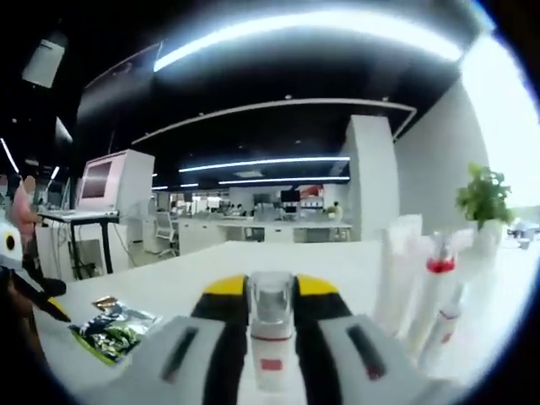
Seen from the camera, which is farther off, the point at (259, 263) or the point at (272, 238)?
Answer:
The point at (272, 238)
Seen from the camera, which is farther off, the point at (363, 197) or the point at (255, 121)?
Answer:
The point at (255, 121)
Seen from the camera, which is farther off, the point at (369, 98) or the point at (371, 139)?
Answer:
The point at (371, 139)
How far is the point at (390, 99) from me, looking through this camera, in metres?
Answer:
Roughly 2.05 meters
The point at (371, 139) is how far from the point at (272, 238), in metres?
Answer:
Roughly 2.30 meters
